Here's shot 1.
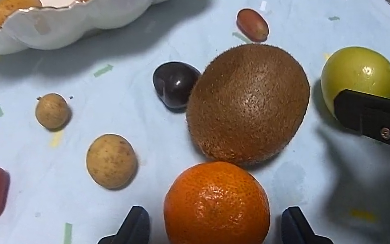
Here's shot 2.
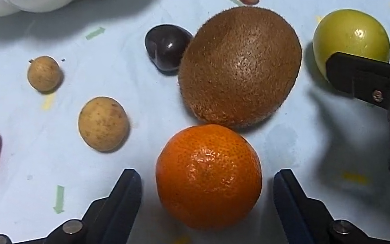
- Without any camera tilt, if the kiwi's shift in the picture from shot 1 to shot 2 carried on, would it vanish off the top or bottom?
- Top
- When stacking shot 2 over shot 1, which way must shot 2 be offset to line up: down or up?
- Down
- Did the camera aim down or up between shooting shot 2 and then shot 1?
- Up
